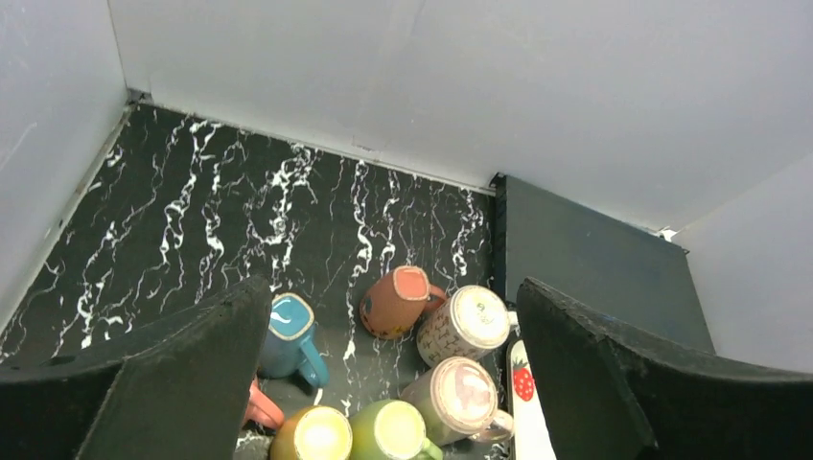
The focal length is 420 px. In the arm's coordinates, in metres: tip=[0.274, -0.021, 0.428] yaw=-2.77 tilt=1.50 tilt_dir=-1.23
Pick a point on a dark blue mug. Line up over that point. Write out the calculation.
Dark blue mug: pixel (289, 355)
Where the gripper would land: (264, 449)
Gap right in the image ~ 0.004 m
Gap up in the image ~ 0.087 m
Image right, in the arm's axes = (cos(yaw), sin(yaw)) = (cos(-2.77), sin(-2.77)) = (-0.932, -0.363)
Image up, in the arm's axes = (-sin(yaw), cos(yaw)) = (0.363, -0.932)
Move = gap right * image right + gap up * image up = 0.004 * (-0.932, -0.363) + 0.087 * (0.363, -0.932) = (0.028, -0.083) m
New position = tip + move = (0.274, -0.021) + (0.028, -0.083) = (0.302, -0.104) m
Length of the move = sqrt(0.028**2 + (-0.083)**2) = 0.088 m
Lined up to begin with (within 0.02 m)? 0.088 >= 0.02, so no
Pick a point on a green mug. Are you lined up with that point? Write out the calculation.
Green mug: pixel (387, 425)
Where the gripper would land: (264, 449)
Gap right in the image ~ 0.111 m
Gap up in the image ~ 0.015 m
Image right, in the arm's axes = (cos(yaw), sin(yaw)) = (cos(-2.77), sin(-2.77)) = (-0.932, -0.363)
Image up, in the arm's axes = (-sin(yaw), cos(yaw)) = (0.363, -0.932)
Move = gap right * image right + gap up * image up = 0.111 * (-0.932, -0.363) + 0.015 * (0.363, -0.932) = (-0.098, -0.054) m
New position = tip + move = (0.274, -0.021) + (-0.098, -0.054) = (0.176, -0.075) m
Length of the move = sqrt((-0.098)**2 + (-0.054)**2) = 0.112 m
Lined up (within 0.02 m)? 0.112 >= 0.02, so no
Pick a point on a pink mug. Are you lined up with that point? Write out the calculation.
Pink mug: pixel (264, 411)
Where the gripper would land: (264, 449)
Gap right in the image ~ -0.012 m
Gap up in the image ~ 0.028 m
Image right, in the arm's axes = (cos(yaw), sin(yaw)) = (cos(-2.77), sin(-2.77)) = (-0.932, -0.363)
Image up, in the arm's axes = (-sin(yaw), cos(yaw)) = (0.363, -0.932)
Move = gap right * image right + gap up * image up = -0.012 * (-0.932, -0.363) + 0.028 * (0.363, -0.932) = (0.021, -0.022) m
New position = tip + move = (0.274, -0.021) + (0.021, -0.022) = (0.295, -0.043) m
Length of the move = sqrt(0.021**2 + (-0.022)**2) = 0.030 m
Lined up (within 0.02 m)? 0.030 >= 0.02, so no
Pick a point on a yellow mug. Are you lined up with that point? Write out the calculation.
Yellow mug: pixel (314, 435)
Where the gripper would land: (264, 449)
Gap right in the image ~ 0.036 m
Gap up in the image ~ 0.001 m
Image right, in the arm's axes = (cos(yaw), sin(yaw)) = (cos(-2.77), sin(-2.77)) = (-0.932, -0.363)
Image up, in the arm's axes = (-sin(yaw), cos(yaw)) = (0.363, -0.932)
Move = gap right * image right + gap up * image up = 0.036 * (-0.932, -0.363) + 0.001 * (0.363, -0.932) = (-0.033, -0.014) m
New position = tip + move = (0.274, -0.021) + (-0.033, -0.014) = (0.241, -0.035) m
Length of the move = sqrt((-0.033)**2 + (-0.014)**2) = 0.036 m
Lined up (within 0.02 m)? 0.036 >= 0.02, so no
